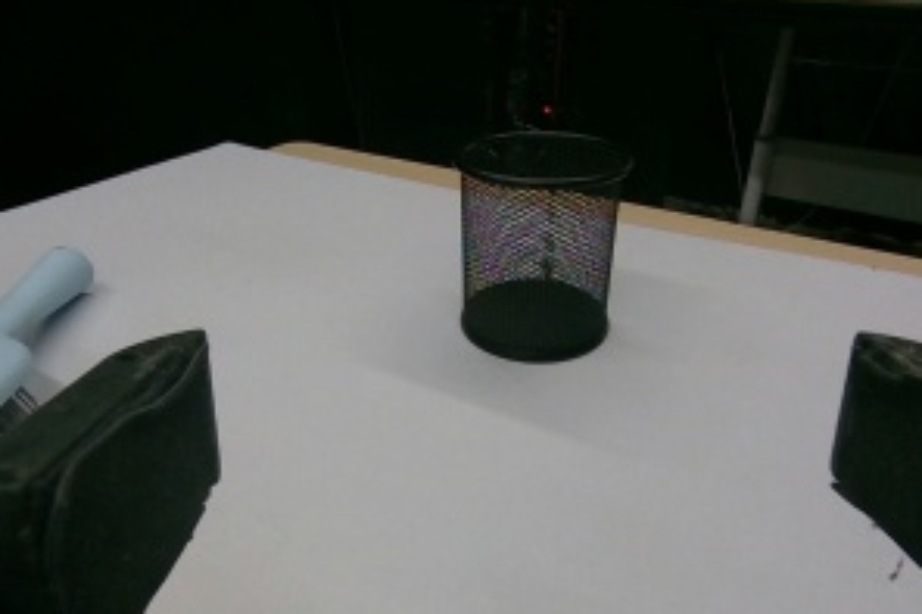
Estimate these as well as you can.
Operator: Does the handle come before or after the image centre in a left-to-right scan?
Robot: before
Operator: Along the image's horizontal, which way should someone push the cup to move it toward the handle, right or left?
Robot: left
